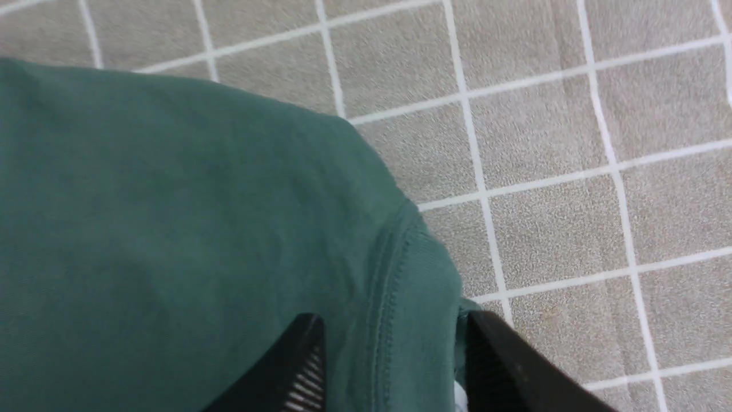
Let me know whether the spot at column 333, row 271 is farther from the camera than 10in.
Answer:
No
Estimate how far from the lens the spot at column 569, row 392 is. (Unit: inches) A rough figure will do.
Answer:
3in
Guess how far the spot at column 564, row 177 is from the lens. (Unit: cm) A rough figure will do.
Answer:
20cm
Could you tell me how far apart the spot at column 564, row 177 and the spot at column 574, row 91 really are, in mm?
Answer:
33mm
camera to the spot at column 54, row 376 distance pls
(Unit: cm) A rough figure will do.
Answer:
18cm
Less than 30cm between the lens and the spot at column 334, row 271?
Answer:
Yes
